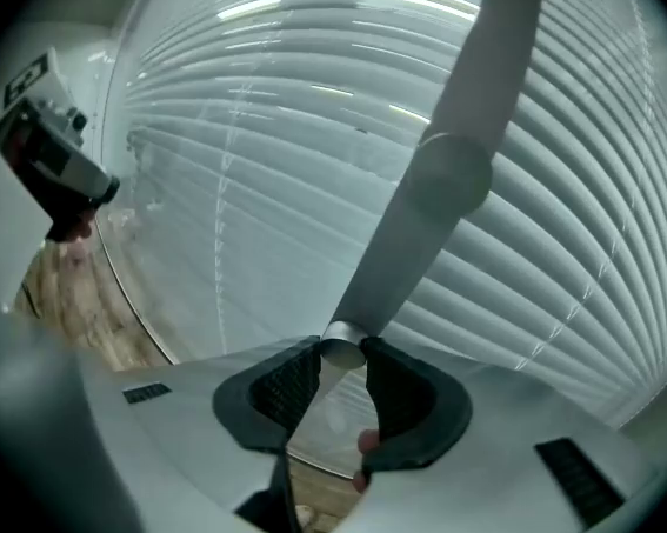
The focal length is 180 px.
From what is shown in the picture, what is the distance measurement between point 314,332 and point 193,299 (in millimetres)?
225

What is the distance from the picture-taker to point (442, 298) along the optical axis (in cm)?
11.8

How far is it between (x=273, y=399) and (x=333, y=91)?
0.179 meters

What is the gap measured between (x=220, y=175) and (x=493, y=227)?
229 millimetres

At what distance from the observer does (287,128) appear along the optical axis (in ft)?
0.352

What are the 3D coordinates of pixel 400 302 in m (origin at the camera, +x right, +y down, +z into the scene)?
(0.041, 0.023, 0.104)

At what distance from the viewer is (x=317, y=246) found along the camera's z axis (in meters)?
0.138

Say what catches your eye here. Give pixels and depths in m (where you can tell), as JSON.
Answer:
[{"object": "blinds", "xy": [581, 186]}, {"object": "wand", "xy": [441, 186], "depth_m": 0.056}]

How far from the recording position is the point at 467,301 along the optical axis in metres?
0.112

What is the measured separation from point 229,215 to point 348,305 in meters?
0.142

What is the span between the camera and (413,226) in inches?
2.92

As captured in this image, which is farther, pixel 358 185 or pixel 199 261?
pixel 199 261

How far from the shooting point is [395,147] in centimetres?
9.1

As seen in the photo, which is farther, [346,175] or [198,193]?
[198,193]

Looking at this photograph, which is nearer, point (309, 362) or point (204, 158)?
point (309, 362)

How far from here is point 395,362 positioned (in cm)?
8.0

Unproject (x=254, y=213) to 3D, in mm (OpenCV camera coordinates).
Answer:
(-70, -46, 146)

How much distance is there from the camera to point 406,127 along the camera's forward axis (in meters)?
0.084
